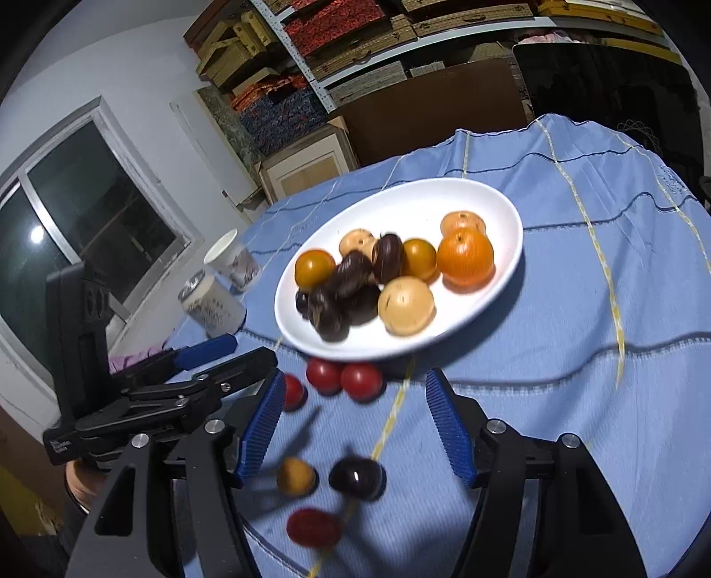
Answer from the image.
> Tell me by how much the point at (244,201) is farther from the camera than the dark fruit at pixel (356,478). (in centimetres) A rough figure will do.
about 133 cm
> Along the viewing direction, how far away is the point at (259,229) (centimetres)? A rough figure will do.
about 62 cm
> How far away from the viewer does the point at (409,161) sit (centimetres)? A rough figure will do.
about 48 cm
> Length of the straight line joining the dark fruit at pixel (356,478) and the point at (389,199) (centimetres)? A rough figure will do.
about 32 cm
> Can you tell if the point at (253,198) is closer to the camera than the point at (557,375)? Answer yes or no.
no
> What's the camera depth reading for the point at (224,313) (centimetres)? A rough figure will do.
about 33 cm
> Camera distance of the point at (389,199) (centimetres)? A rough figure will do.
about 34 cm
